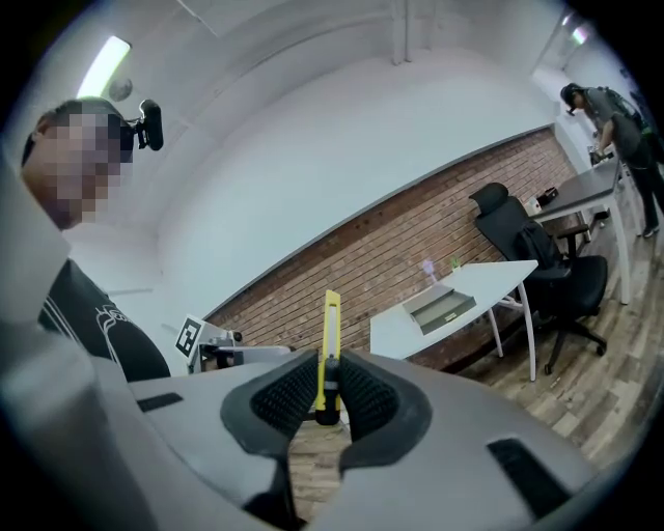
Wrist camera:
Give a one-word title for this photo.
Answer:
Workspace
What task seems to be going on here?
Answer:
A yellow and black tool is being held up in the gripper, perhaps to be moved somewhere.
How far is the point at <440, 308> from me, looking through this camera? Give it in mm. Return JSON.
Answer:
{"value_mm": 554}
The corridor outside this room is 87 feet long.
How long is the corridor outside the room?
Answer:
The corridor outside the room is 87 feet long.
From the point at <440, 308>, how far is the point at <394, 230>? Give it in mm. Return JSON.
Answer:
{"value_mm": 640}
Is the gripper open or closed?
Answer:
Closed around an object
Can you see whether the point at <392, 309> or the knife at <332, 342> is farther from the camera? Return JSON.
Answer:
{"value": "point at <392, 309>"}
